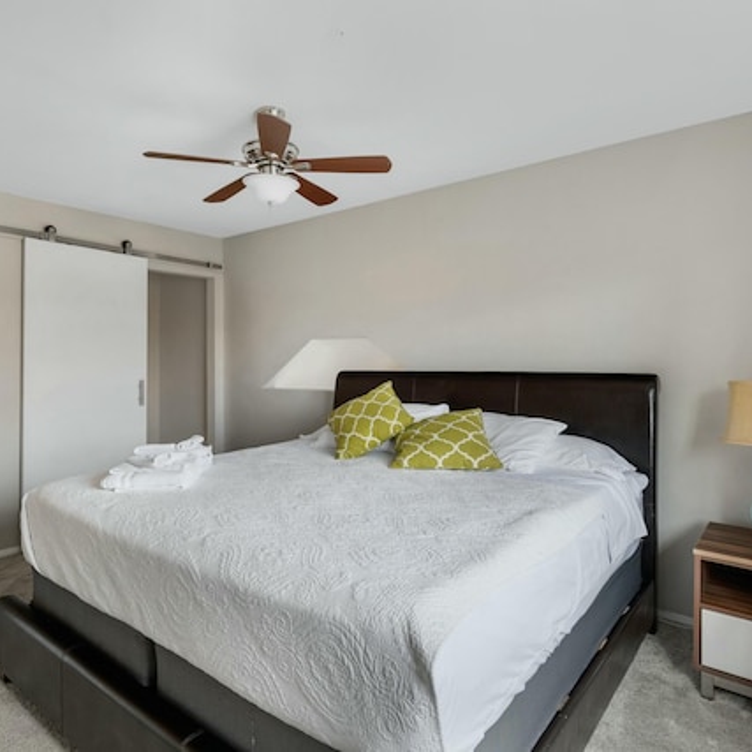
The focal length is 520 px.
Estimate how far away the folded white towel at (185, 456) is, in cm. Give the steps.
Edge pixels: (153, 458), (212, 455)
Real span ≈ 26.9 cm
Span in pixels = √((212 - 153)² + (458 - 455)²) = 59 px
Distance = focal length · real span / span in pixels = 520 · 26.9 / 59 = 237.1 cm
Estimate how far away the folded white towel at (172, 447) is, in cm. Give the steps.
Edge pixels: (133, 454), (210, 445)
Real span ≈ 37.0 cm
Span in pixels = √((210 - 133)² + (454 - 445)²) = 78 px
Distance = focal length · real span / span in pixels = 520 · 37.0 / 78 = 246.7 cm
